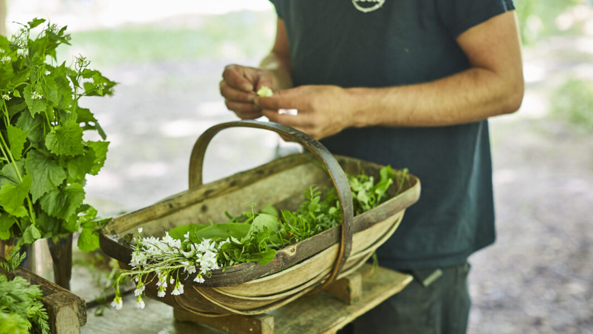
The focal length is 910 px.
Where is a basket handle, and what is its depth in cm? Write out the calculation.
Pixel: (309, 146)
Endpoints: (212, 126), (353, 216)
Span in pixels = √((353 − 212)² + (216 − 126)²) = 167 px
Physical span ≈ 22.8 cm
Depth = focal length × physical span / span in pixels = 910 × 22.8 / 167 = 124.2 cm
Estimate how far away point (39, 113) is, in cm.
123.7
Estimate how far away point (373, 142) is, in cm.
160.8
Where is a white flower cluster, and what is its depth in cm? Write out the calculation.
Pixel: (168, 265)
Endpoints: (114, 283), (222, 243)
Span in pixels = √((222 − 114)² + (283 − 243)²) = 115 px
Physical span ≈ 14.5 cm
Depth = focal length × physical span / span in pixels = 910 × 14.5 / 115 = 114.7 cm
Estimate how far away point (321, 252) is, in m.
1.220
